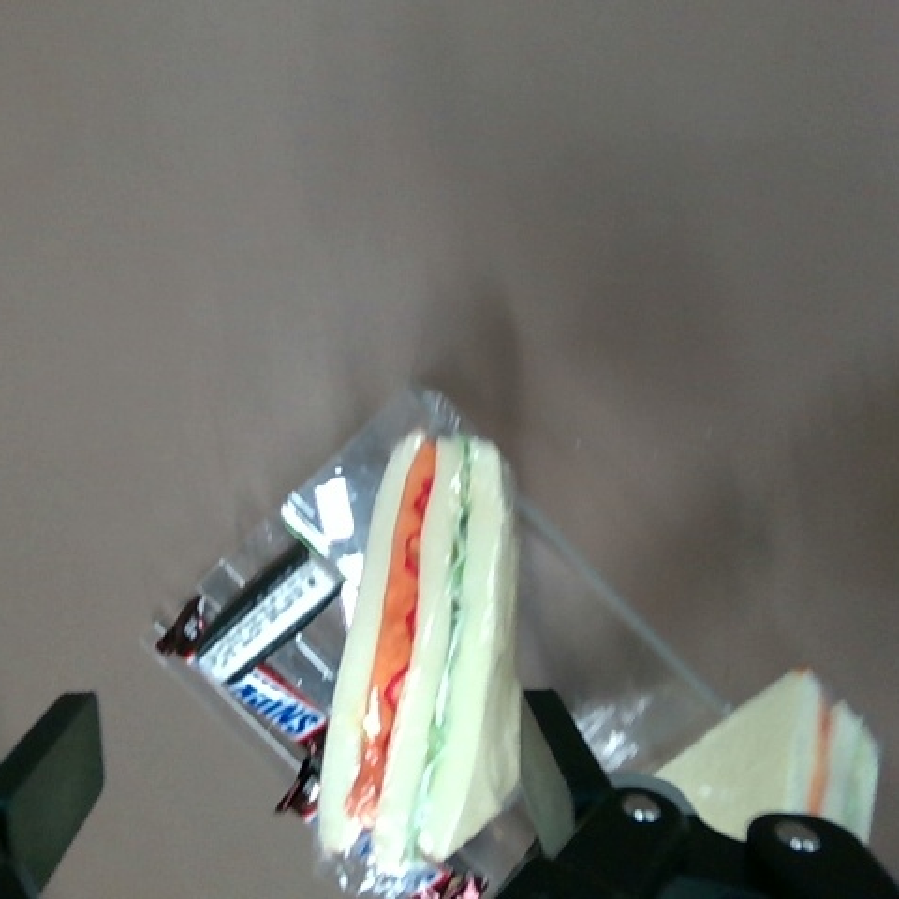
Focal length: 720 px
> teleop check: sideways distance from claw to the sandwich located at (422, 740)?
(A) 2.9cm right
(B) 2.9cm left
(A) 2.9cm right
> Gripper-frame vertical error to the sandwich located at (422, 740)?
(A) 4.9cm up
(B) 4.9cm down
(B) 4.9cm down
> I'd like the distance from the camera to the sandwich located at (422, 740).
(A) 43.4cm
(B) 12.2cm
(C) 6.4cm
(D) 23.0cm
(D) 23.0cm
